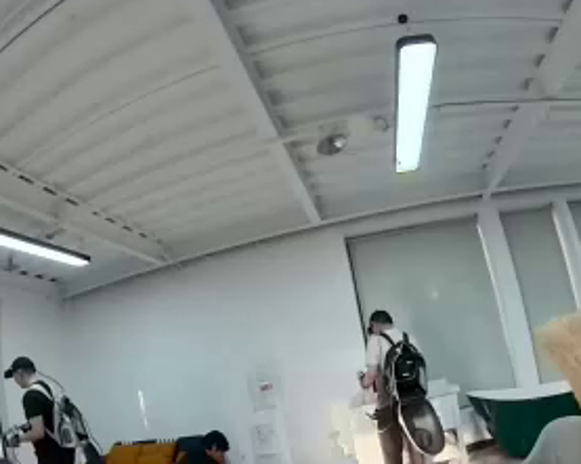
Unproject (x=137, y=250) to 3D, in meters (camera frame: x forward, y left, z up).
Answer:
(3.088, 1.500, -0.139)

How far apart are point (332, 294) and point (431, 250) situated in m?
1.10

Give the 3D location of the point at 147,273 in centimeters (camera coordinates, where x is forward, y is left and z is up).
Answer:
(364.1, 166.2, -43.2)

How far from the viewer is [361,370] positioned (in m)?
2.69

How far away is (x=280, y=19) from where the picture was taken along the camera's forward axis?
56.75 inches

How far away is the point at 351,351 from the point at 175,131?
90.42 inches

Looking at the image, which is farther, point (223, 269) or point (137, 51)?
point (223, 269)

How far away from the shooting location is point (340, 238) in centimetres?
319.5

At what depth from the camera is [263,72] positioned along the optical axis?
1.73m

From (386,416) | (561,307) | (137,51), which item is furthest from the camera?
(561,307)

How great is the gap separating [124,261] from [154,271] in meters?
0.36

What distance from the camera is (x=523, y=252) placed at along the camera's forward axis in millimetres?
2677

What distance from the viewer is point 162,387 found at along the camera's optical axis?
3140 millimetres

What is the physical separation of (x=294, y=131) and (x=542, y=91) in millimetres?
1609

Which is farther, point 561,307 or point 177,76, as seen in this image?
point 561,307

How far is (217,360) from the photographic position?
10.081 feet

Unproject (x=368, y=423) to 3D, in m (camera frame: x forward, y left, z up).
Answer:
(2.164, -0.582, -1.518)

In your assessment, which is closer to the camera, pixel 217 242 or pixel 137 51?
pixel 137 51

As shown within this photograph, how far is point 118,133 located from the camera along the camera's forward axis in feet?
6.36

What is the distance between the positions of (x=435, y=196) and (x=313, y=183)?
1157 millimetres

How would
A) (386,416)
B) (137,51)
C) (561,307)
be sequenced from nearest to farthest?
(137,51) → (386,416) → (561,307)

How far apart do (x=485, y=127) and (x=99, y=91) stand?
252.0cm

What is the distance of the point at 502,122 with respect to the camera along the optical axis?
6.934 ft
